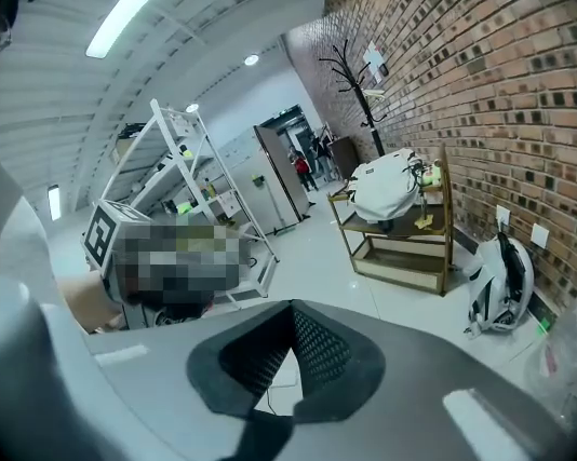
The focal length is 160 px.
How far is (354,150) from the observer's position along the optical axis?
9.507 ft

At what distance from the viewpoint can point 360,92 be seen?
953 mm

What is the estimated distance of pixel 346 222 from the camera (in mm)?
1105

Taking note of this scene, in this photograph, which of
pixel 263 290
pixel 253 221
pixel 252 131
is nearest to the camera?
pixel 263 290

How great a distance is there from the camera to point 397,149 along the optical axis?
1391 mm

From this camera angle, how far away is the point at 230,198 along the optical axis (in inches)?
60.98

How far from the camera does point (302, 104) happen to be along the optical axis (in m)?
4.905

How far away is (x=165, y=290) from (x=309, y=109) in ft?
21.665

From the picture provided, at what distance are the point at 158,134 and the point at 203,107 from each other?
593.8 centimetres

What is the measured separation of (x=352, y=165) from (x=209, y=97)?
6292 millimetres

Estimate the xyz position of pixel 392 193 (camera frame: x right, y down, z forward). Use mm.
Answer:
(425, -148, 585)

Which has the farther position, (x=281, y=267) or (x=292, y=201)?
(x=292, y=201)

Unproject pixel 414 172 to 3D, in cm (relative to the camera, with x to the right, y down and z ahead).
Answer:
(55.5, -25.4, 58.3)

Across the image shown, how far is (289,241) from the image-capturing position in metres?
2.433

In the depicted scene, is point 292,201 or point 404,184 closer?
point 404,184

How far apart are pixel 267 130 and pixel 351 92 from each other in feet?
5.142

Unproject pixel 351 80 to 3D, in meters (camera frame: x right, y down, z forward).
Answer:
(0.476, -1.149, 0.918)

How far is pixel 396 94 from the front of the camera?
920 millimetres

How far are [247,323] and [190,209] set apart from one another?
141.9 centimetres

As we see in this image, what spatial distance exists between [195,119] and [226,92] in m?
5.605

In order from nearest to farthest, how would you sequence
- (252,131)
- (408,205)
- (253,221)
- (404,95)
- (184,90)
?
(408,205), (404,95), (253,221), (252,131), (184,90)

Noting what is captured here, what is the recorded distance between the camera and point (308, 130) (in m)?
5.248

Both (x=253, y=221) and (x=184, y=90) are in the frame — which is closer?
(x=253, y=221)
